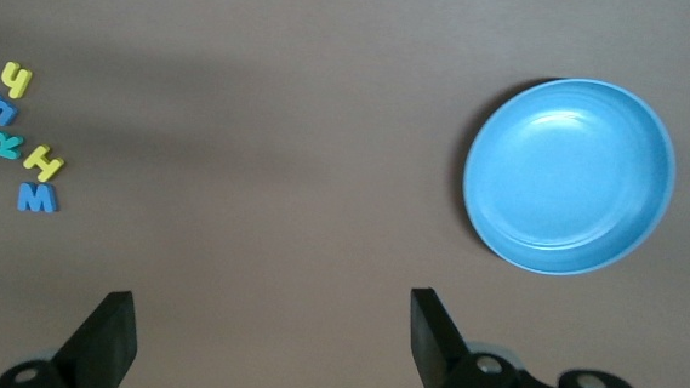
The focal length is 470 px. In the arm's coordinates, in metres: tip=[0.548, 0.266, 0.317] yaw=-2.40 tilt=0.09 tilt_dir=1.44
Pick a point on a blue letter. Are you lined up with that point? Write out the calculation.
Blue letter: pixel (36, 197)
Spot straight below the gripper: (312, 130)
Offset right in the picture ≈ -0.294 m
Offset up in the picture ≈ -0.069 m
Picture right, in the arm's axes = (cos(yaw), sin(yaw)) = (cos(-2.40), sin(-2.40)) = (-0.737, -0.675)
Picture up, in the arm's axes = (-sin(yaw), cos(yaw)) = (0.675, -0.737)
Move = offset right × picture right + offset up × picture up = -0.294 × (-0.737, -0.675) + (-0.069) × (0.675, -0.737) = (0.170, 0.249) m
New position = tip + move = (0.548, 0.266) + (0.170, 0.249) = (0.718, 0.515) m
Distance to move = √(0.170² + 0.249²) = 0.301 m
Lined up (within 0.02 m)? 0.301 ≥ 0.02, so no
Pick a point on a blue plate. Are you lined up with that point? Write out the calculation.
Blue plate: pixel (570, 172)
Spot straight below the gripper: (312, 130)
Offset right in the picture ≈ 0.259 m
Offset up in the picture ≈ -0.045 m
Picture right, in the arm's axes = (cos(yaw), sin(yaw)) = (cos(-2.40), sin(-2.40)) = (-0.737, -0.675)
Picture up, in the arm's axes = (-sin(yaw), cos(yaw)) = (0.675, -0.737)
Move = offset right × picture right + offset up × picture up = 0.259 × (-0.737, -0.675) + (-0.045) × (0.675, -0.737) = (-0.221, -0.142) m
New position = tip + move = (0.548, 0.266) + (-0.221, -0.142) = (0.327, 0.124) m
Distance to move = √((-0.221)² + (-0.142)²) = 0.263 m
Lined up (within 0.02 m)? 0.263 ≥ 0.02, so no
